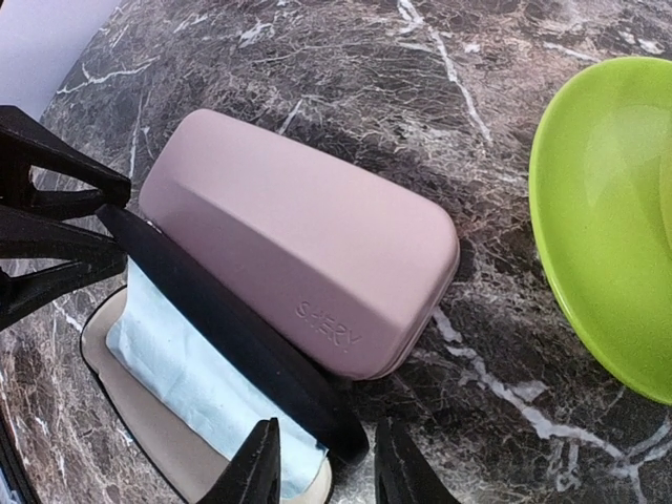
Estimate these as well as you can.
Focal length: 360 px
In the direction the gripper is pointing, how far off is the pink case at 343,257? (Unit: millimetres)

~50 millimetres.

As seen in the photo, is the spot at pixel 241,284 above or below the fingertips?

Above.

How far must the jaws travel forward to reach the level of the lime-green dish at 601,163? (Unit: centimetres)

~6 centimetres.

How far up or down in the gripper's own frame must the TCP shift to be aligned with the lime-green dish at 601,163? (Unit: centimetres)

Up 7 centimetres.

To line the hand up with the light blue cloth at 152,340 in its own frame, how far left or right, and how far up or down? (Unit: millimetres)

Left 92 millimetres and down 28 millimetres.

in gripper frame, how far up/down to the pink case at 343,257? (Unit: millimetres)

Up 32 millimetres.

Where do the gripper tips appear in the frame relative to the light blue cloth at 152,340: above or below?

Below.

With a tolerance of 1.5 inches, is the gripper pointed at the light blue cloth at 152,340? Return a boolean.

False

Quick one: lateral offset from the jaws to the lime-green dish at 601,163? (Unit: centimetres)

Right 12 centimetres.

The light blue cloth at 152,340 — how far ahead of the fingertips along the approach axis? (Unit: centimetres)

~7 centimetres.

